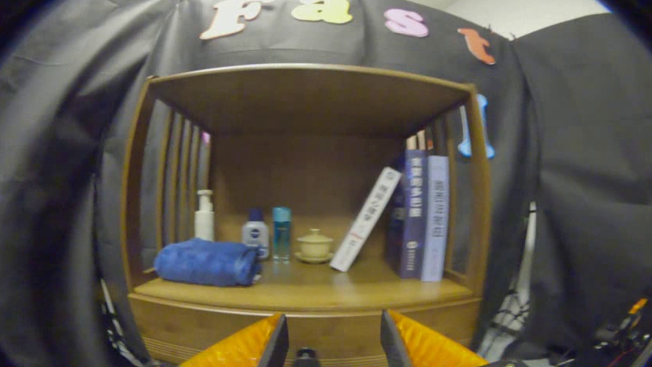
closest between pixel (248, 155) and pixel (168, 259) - pixel (168, 259)
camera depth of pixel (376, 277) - 44.6cm
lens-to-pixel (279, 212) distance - 58.0cm
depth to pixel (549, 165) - 84.7cm
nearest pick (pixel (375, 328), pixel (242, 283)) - pixel (375, 328)
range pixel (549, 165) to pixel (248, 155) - 124.3cm
